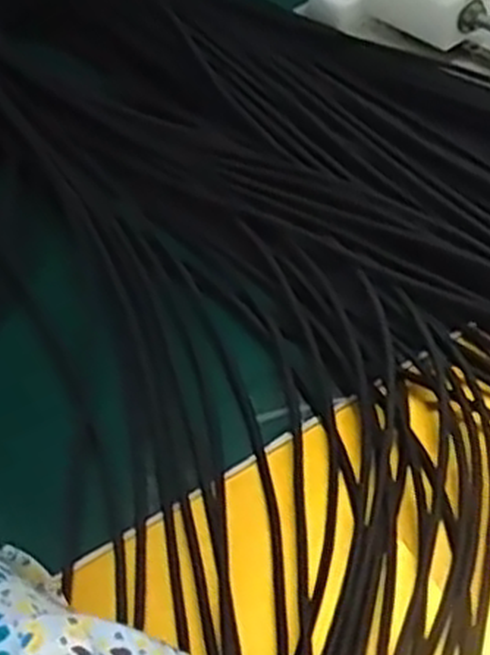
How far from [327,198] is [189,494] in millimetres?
170

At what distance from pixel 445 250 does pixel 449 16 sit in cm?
18.5

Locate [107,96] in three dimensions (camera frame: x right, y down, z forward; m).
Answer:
(-0.086, -0.145, 0.562)

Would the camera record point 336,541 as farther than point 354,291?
No

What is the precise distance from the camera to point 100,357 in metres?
0.424

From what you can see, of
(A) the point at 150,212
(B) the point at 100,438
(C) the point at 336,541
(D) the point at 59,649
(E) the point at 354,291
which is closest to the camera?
(D) the point at 59,649

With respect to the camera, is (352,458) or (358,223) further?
(358,223)

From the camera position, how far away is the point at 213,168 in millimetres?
507

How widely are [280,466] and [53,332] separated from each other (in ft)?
0.437

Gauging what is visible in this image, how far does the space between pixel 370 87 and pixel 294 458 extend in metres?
0.254

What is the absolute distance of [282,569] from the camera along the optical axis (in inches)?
13.75

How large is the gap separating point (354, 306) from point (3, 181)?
220mm

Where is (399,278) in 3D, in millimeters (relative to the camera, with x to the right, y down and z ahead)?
(73, -23, 429)

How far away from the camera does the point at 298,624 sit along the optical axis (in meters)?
0.335

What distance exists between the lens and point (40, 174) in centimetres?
51.7

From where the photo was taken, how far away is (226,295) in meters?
0.455

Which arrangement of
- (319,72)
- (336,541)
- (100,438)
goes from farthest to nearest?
1. (319,72)
2. (100,438)
3. (336,541)

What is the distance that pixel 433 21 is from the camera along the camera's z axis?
1.783 feet

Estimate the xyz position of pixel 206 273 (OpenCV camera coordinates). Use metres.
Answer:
(-0.020, -0.028, 0.465)

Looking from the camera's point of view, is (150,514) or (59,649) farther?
(150,514)

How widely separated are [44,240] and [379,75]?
0.714ft

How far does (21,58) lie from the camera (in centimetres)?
58.0

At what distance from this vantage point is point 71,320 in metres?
0.444
